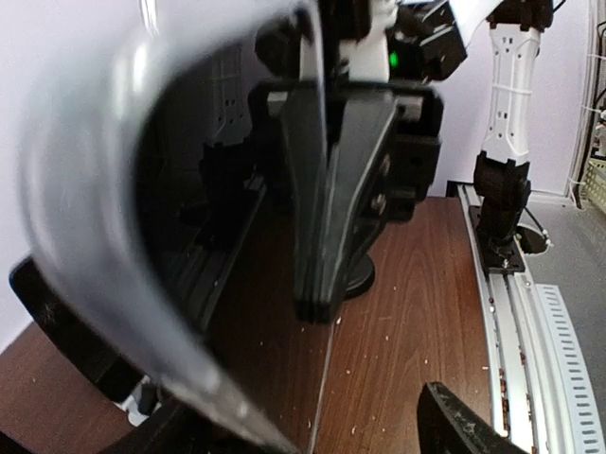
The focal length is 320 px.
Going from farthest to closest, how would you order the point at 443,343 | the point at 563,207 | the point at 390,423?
the point at 563,207, the point at 443,343, the point at 390,423

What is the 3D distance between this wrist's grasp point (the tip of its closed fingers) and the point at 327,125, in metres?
0.100

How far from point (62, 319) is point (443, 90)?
70.1 cm

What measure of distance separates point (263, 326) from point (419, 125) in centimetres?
32.5

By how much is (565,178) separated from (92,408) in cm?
94.6

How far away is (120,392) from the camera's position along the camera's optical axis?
0.215 meters

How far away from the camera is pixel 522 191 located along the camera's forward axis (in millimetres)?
386

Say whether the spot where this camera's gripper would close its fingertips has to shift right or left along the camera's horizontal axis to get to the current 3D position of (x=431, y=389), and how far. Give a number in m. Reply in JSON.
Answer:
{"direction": "right", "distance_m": 0.035}

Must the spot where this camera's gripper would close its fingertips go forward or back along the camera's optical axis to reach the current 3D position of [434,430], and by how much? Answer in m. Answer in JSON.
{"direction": "back", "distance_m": 0.017}

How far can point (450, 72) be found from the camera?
203 millimetres

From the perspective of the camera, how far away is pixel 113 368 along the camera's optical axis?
0.214 meters

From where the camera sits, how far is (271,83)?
13.4 cm

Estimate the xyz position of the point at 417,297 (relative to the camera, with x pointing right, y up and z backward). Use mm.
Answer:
(140, -80, -402)

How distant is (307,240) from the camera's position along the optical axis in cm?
9.7

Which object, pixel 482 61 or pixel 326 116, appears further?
pixel 482 61

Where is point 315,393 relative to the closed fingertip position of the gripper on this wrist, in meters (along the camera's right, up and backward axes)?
(0.003, -0.108, -0.206)

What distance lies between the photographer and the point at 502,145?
0.373 metres

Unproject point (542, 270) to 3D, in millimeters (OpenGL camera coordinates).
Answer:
(353, -52, -399)

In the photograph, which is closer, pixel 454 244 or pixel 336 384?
pixel 336 384

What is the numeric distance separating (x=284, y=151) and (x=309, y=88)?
0.035 m

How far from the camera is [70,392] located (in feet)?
0.969

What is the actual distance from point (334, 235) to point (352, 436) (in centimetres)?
24.8

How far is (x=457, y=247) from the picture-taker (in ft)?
1.578

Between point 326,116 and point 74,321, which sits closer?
point 326,116

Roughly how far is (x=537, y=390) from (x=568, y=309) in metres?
0.148

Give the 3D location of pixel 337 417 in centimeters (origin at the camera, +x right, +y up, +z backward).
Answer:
(2.5, -17.5, -27.4)

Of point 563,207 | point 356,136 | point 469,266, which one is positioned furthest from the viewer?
point 563,207
